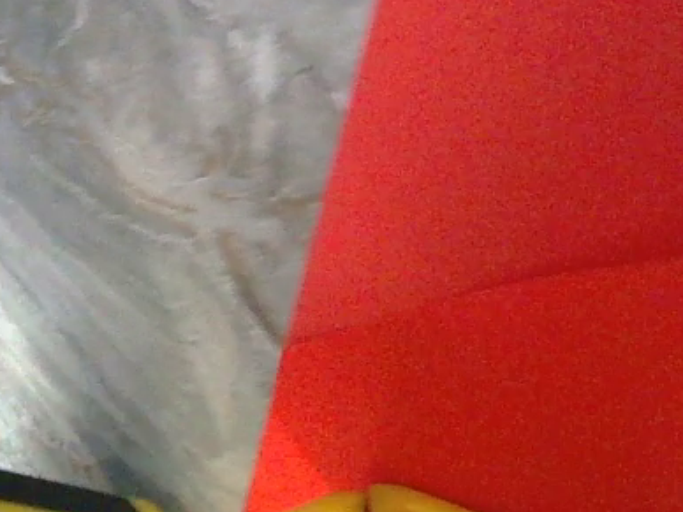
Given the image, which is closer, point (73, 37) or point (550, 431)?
point (550, 431)

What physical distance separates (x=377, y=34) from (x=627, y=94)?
0.100 ft

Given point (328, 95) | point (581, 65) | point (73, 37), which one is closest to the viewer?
point (581, 65)

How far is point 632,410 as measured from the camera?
0.066 m

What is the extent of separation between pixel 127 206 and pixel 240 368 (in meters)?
0.038

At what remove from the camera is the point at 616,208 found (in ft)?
0.207

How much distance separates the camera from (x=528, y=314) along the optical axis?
2.80 inches

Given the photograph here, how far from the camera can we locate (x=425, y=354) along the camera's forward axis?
8.2cm

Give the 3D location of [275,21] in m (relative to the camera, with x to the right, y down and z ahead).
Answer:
(-0.009, -0.031, 0.090)

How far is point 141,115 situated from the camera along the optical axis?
0.116m

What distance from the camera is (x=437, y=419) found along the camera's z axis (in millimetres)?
82

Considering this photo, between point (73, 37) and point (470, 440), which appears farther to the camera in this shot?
point (73, 37)

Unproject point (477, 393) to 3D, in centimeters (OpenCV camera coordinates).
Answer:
(1.6, 1.6, 7.7)

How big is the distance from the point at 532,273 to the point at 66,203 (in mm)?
105

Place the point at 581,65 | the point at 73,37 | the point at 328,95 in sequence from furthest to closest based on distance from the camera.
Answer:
1. the point at 73,37
2. the point at 328,95
3. the point at 581,65

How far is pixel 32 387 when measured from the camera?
0.176 m

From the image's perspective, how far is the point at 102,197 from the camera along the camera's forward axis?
5.13 inches

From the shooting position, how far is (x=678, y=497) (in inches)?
2.54

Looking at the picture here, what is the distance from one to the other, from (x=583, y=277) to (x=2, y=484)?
0.347 ft

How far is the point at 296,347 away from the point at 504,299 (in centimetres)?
3.7

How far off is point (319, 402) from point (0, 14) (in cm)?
10.9

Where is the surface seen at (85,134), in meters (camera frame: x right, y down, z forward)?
(-0.048, -0.023, 0.130)
